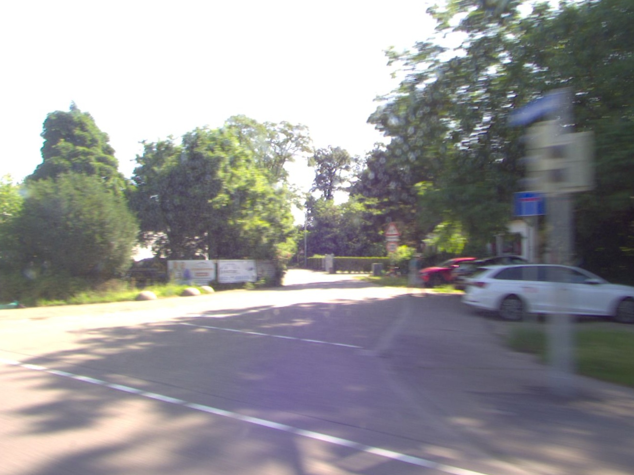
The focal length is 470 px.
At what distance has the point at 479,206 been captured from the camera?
13.7 m

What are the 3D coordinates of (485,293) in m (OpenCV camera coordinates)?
(4.39, 1.42, 12.31)

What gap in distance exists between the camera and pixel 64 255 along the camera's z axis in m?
19.0

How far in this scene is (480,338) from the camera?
31.1ft

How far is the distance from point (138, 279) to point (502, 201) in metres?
18.7

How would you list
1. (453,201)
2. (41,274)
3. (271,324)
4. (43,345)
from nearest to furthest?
(43,345) → (271,324) → (453,201) → (41,274)

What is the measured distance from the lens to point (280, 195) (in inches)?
1101

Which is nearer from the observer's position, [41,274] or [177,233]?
[41,274]

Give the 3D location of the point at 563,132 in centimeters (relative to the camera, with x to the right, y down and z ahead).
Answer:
(290, -118, 565)

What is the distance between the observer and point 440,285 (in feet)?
81.1

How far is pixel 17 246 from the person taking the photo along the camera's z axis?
18.9m

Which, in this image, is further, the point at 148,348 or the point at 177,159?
the point at 177,159

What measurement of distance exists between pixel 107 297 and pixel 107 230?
2628 millimetres

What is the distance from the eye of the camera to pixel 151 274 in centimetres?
2505

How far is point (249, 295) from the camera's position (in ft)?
66.5

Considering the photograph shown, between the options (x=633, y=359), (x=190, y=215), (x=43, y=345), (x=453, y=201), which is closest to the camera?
(x=633, y=359)

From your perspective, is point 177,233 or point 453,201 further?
point 177,233

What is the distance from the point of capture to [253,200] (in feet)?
87.5

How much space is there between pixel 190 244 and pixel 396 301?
14619 mm

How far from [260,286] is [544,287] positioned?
17.2 meters

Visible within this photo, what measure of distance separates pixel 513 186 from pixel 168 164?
18228mm

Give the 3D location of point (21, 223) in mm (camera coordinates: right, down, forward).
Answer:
(-12026, -534, 19335)

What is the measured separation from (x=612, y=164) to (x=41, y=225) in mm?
19257
